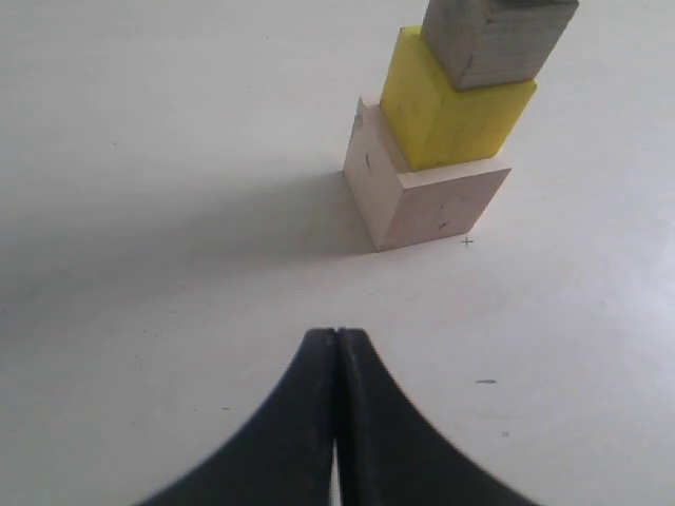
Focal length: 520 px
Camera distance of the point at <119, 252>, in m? 0.347 m
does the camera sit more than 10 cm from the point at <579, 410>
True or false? true
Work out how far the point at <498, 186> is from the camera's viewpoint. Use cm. 35.0 cm
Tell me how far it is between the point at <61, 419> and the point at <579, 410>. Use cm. 30.9 cm
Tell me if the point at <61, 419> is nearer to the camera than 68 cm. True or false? true
